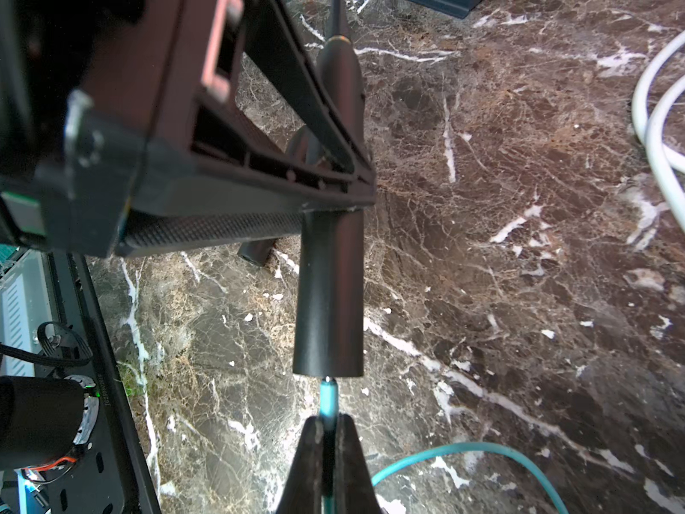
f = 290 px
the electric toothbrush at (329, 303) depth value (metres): 0.098
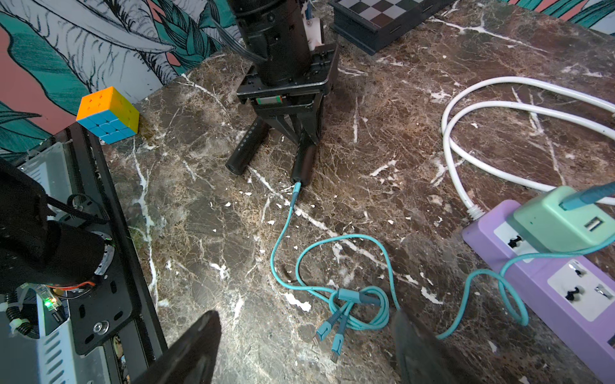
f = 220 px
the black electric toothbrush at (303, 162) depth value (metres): 0.276
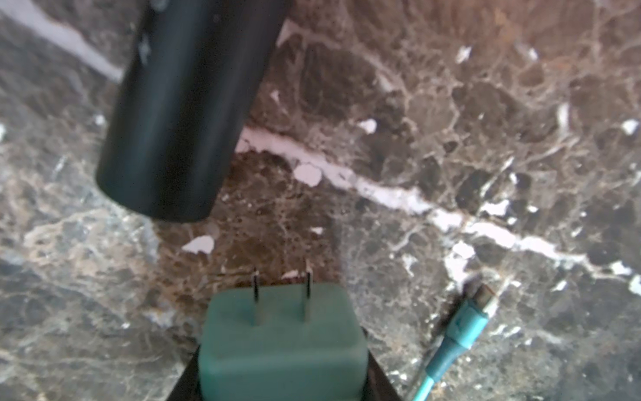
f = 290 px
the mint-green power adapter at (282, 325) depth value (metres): 0.077
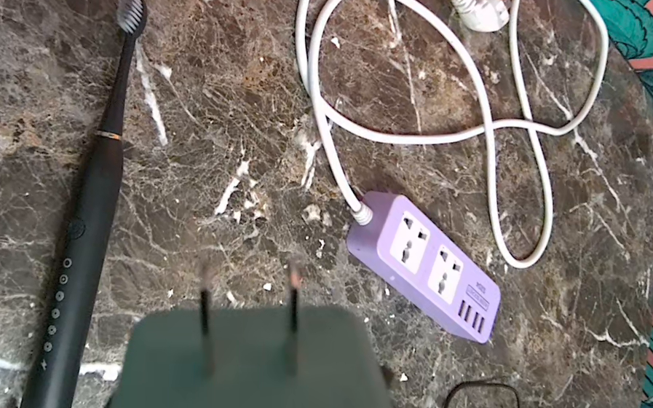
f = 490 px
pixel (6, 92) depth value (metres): 0.224
